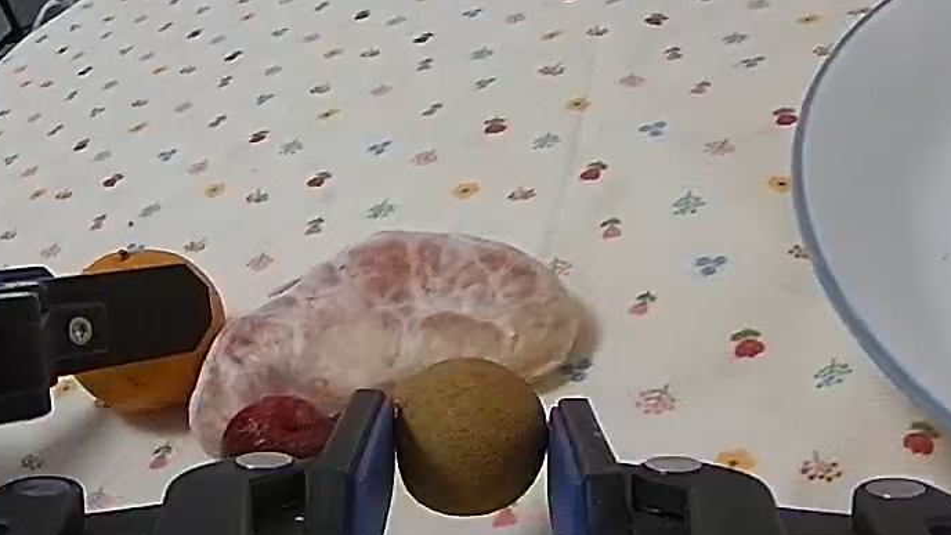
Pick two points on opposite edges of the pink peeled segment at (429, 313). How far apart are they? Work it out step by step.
True size ≈ 8.3 cm
Edge pixels: (204, 365), (560, 284)
Apparent size = √((560 − 204)² + (365 − 284)²) = 365 px
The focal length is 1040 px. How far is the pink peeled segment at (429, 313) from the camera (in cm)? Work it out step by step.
Depth = focal length × true size ÷ apparent size = 1040 × 8.3 ÷ 365 = 23.6 cm
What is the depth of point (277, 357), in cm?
22.8
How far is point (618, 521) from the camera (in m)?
0.10
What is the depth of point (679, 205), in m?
0.26
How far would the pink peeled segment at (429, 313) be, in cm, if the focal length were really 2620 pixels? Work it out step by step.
Depth = focal length × true size ÷ apparent size = 2620 × 8.3 ÷ 365 = 59.6 cm
